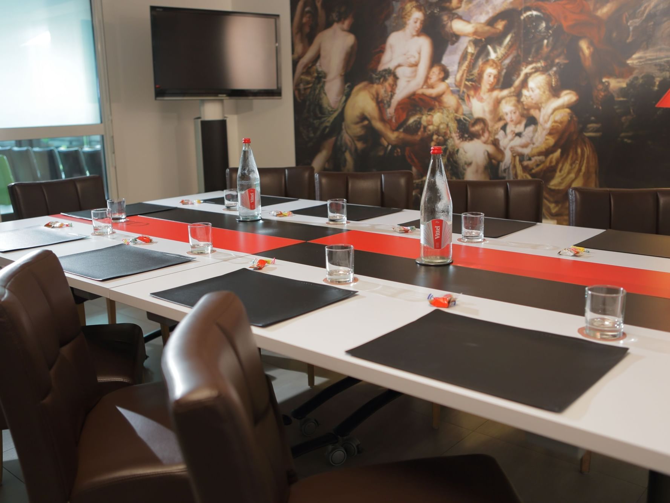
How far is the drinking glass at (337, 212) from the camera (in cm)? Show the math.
Endpoints: (337, 198), (337, 223)
Real size: about 9.7 cm
Apparent size = 223 - 198 = 25 px
Focal length: about 620 px
Depth = focal length * real size / apparent size = 620 * 9.7 / 25 = 240.6 cm
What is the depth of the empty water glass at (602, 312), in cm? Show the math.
Endpoints: (605, 285), (605, 340)
Real size: about 10.5 cm
Apparent size = 340 - 285 = 55 px
Depth = focal length * real size / apparent size = 620 * 10.5 / 55 = 118.4 cm
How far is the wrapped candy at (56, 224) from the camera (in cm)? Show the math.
Endpoints: (44, 225), (72, 225)
Real size: about 11.5 cm
Apparent size = 72 - 44 = 28 px
Depth = focal length * real size / apparent size = 620 * 11.5 / 28 = 254.6 cm
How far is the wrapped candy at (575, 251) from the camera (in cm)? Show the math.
Endpoints: (558, 251), (589, 252)
Real size: about 9.2 cm
Apparent size = sqrt((589 - 558)^2 + (252 - 251)^2) = 31 px
Depth = focal length * real size / apparent size = 620 * 9.2 / 31 = 184.0 cm
